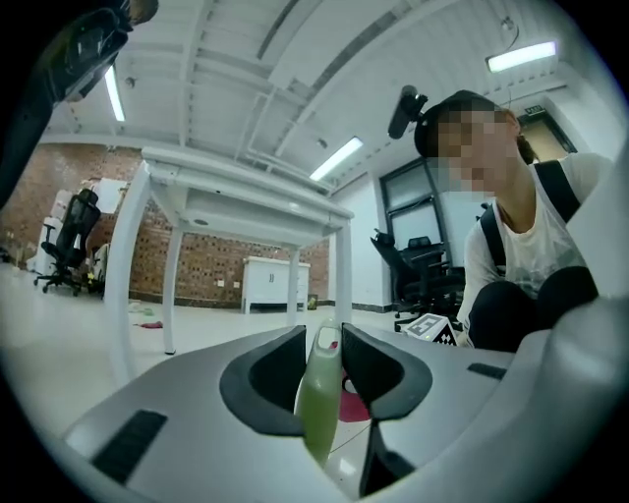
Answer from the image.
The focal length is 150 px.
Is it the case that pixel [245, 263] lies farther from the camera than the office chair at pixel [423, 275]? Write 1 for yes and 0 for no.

1

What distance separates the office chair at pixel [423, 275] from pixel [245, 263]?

Straight line: 2.39m.

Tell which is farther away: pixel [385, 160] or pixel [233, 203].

Pixel [385, 160] is further away.

